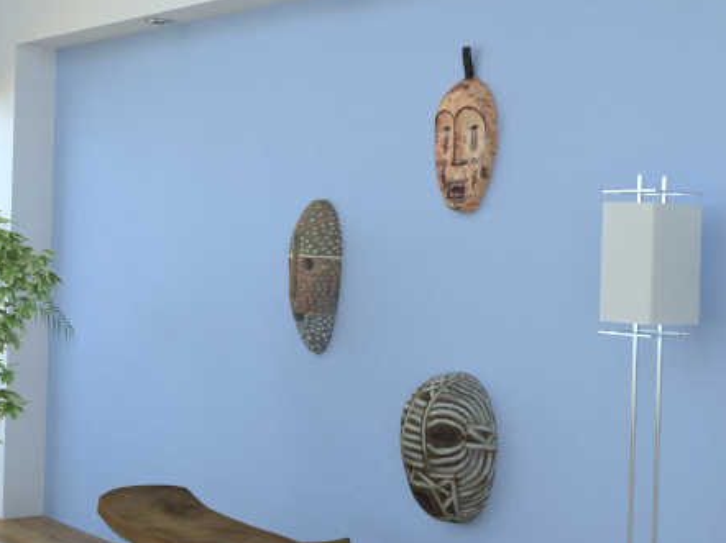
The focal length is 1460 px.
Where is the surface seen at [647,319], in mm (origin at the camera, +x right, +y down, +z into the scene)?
(694, 116, 3520)

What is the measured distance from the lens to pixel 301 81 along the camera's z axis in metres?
5.22

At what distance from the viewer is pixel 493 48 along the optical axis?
438cm

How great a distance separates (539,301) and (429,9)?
3.49ft

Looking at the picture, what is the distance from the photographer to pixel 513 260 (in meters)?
4.29

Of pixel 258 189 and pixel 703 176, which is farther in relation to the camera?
pixel 258 189

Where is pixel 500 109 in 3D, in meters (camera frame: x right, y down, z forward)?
(0.41, -0.49, 4.35)

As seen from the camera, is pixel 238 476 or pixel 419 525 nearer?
pixel 419 525

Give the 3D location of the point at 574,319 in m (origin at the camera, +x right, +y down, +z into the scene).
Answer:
(0.59, 0.13, 4.08)

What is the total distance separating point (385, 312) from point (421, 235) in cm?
31

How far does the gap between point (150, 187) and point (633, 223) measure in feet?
9.89

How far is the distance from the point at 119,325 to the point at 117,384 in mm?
256

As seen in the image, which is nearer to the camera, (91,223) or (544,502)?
(544,502)

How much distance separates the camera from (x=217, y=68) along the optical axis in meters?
5.70

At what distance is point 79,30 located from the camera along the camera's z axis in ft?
20.5

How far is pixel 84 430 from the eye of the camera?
21.7ft

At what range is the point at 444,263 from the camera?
179 inches

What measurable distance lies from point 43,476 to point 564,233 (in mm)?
3670

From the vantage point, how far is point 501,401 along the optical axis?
4.33m

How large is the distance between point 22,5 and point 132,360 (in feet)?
5.81

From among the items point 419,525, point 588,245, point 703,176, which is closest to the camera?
point 703,176

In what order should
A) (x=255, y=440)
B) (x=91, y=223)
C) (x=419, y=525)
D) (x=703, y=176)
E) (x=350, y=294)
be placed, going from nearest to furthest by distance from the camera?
(x=703, y=176)
(x=419, y=525)
(x=350, y=294)
(x=255, y=440)
(x=91, y=223)

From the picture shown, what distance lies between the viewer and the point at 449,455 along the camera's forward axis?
4.31m
